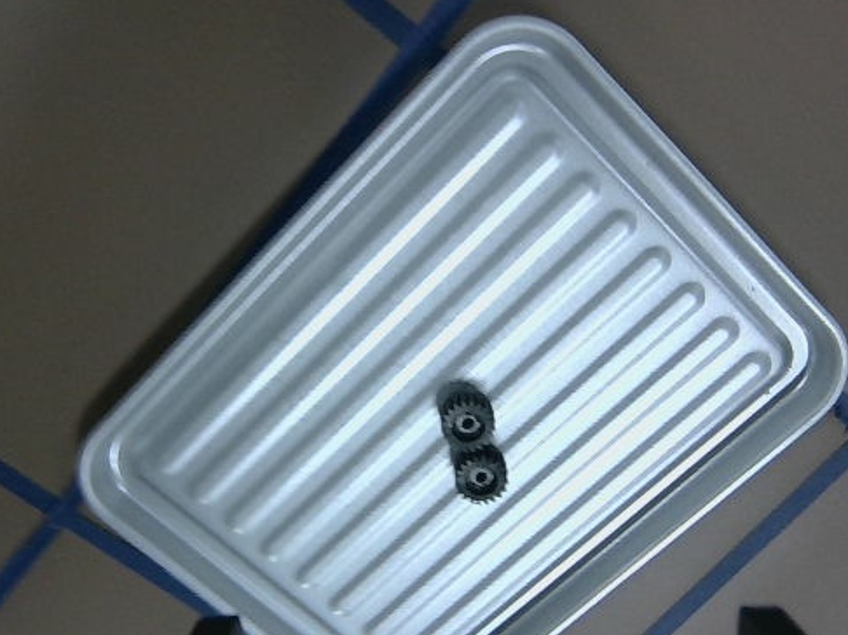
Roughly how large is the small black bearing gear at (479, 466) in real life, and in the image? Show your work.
Real size ≈ 2.2 cm
Opposite edges: (478, 447), (483, 501)
Apparent size = sqrt((483 - 478)^2 + (501 - 447)^2) = 54 px
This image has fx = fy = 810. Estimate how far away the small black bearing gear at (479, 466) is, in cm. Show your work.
Distance from the camera = focal length * real size / apparent size = 810 * 2.2 / 54 = 33.0 cm
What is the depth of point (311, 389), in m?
0.326
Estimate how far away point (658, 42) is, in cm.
28.8
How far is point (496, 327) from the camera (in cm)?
31.8
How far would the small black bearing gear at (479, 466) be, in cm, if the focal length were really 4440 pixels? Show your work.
Distance from the camera = focal length * real size / apparent size = 4440 * 2.2 / 54 = 180.9 cm
